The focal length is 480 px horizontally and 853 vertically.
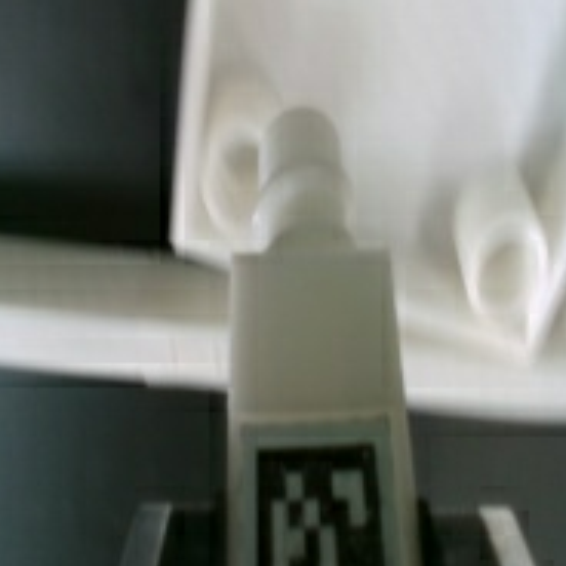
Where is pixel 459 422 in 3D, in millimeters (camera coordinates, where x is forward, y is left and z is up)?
(296, -108, -48)

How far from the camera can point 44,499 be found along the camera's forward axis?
33.0cm

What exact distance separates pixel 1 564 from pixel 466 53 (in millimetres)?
367

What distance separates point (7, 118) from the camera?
0.219 m

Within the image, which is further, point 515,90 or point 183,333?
point 183,333

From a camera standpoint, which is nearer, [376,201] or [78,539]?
[376,201]

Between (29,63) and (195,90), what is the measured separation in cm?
7.4

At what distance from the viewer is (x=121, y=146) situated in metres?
0.223

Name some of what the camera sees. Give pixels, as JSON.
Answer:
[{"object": "tagged leg", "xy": [315, 346]}]

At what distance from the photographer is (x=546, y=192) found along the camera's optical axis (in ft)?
0.723

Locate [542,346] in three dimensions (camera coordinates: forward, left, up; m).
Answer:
(0.231, -0.124, -0.017)

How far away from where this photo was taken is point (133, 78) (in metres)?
0.211

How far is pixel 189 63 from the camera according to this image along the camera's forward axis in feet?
0.646

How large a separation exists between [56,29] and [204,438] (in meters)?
0.157

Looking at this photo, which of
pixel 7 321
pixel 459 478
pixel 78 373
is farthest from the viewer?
pixel 459 478

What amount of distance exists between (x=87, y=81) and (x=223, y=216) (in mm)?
68

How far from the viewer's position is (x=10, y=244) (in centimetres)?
22.8

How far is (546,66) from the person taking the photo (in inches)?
7.90
